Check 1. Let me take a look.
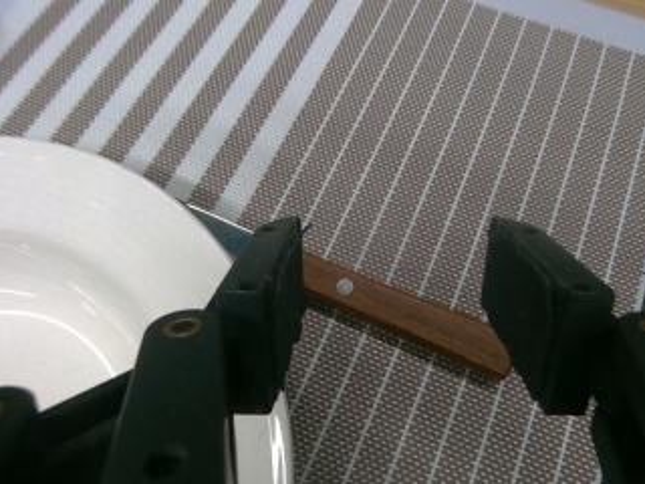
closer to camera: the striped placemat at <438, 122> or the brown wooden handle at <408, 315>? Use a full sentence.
Of the striped placemat at <438, 122> and the brown wooden handle at <408, 315>, the camera is closer to the brown wooden handle.
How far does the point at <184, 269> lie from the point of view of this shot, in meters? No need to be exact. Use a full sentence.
From the viewpoint of this photo, the point at <184, 269> is 0.13 m away.
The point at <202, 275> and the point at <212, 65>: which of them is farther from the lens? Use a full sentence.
Between the point at <212, 65> and the point at <202, 275>, the one that lies farther from the camera is the point at <212, 65>.
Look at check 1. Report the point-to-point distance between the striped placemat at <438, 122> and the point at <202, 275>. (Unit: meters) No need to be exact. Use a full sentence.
A string stretched from the striped placemat at <438, 122> to the point at <202, 275> would measure 0.12 m.
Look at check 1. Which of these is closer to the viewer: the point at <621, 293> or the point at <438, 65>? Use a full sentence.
Between the point at <621, 293> and the point at <438, 65>, the one closer to the camera is the point at <621, 293>.
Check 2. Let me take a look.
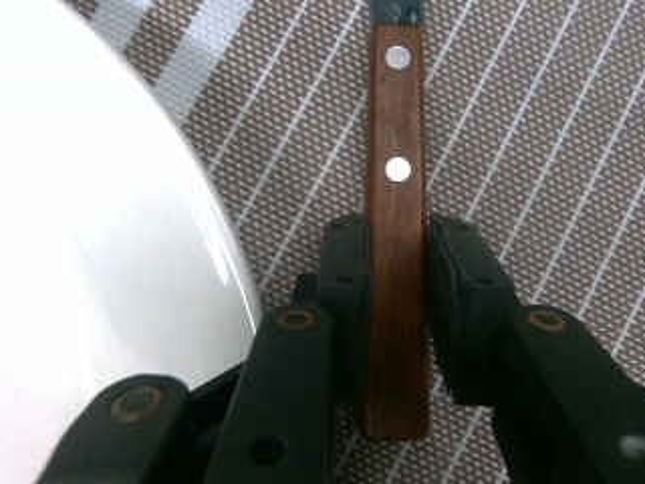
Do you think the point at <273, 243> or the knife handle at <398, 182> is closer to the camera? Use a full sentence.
From the camera's viewpoint, the closer of the point at <273, 243> and the knife handle at <398, 182> is the knife handle at <398, 182>.
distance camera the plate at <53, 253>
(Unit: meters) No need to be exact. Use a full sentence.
The plate at <53, 253> has a depth from the camera of 0.10 m.
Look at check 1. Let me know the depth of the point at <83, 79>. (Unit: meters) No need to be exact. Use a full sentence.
The photo places the point at <83, 79> at a depth of 0.20 m.
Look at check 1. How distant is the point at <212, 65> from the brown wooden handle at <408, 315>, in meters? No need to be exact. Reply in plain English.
Straight-line distance, the brown wooden handle at <408, 315> to the point at <212, 65>: 0.14 m.
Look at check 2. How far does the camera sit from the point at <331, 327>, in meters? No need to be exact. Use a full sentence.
Looking through the camera, the point at <331, 327> is about 0.07 m away.
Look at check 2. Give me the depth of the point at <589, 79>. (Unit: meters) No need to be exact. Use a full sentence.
From the lens, the point at <589, 79> is about 0.11 m away.
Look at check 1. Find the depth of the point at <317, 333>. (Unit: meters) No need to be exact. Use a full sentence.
The estimated depth of the point at <317, 333> from the camera is 0.16 m.
